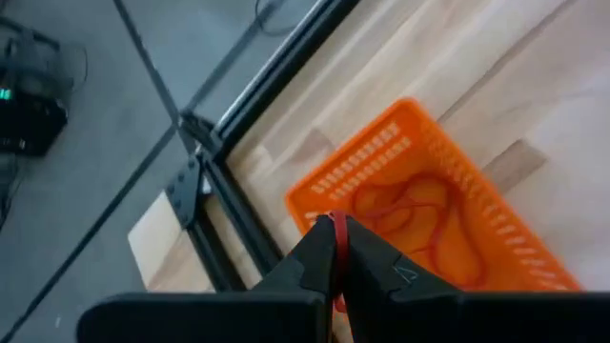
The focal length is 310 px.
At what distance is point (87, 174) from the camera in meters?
2.098

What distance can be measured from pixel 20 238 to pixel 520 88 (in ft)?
11.148

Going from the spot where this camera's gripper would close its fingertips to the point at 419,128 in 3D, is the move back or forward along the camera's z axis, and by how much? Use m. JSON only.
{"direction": "forward", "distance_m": 0.100}

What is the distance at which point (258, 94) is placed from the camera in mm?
308

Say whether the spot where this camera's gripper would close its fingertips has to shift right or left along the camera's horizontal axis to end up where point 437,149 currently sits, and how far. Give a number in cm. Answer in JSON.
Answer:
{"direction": "right", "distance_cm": 7.6}

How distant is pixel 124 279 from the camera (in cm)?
172.4

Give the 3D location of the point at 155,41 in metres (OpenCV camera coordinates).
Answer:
(-0.959, -0.840, 1.934)

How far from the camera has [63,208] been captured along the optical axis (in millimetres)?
2198

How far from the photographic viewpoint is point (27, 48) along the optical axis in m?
2.482

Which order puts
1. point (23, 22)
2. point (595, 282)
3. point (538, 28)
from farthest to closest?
point (23, 22) → point (538, 28) → point (595, 282)

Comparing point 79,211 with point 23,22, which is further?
point 23,22

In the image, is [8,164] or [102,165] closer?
[102,165]

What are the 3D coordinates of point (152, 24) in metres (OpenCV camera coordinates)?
(-1.008, -0.972, 1.981)

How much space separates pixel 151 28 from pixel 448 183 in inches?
90.18

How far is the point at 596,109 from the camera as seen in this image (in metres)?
0.191

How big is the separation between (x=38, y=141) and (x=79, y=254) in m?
1.028

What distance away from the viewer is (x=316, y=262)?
2.81 inches

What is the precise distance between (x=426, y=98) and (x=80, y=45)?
3.057 metres

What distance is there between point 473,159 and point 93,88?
2.686 m

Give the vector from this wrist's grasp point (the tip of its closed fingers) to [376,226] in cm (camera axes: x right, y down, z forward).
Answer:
(4.5, 2.2, 13.6)

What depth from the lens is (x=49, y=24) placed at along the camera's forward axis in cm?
275.6

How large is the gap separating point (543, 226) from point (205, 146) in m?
0.289

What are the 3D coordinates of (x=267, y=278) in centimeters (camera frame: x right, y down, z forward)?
(-0.8, 2.2, 6.5)

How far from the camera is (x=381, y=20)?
27.2 cm

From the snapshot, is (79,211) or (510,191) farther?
(79,211)

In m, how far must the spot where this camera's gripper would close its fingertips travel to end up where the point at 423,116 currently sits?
0.112

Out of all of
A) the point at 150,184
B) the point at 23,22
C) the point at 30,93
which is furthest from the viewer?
the point at 23,22
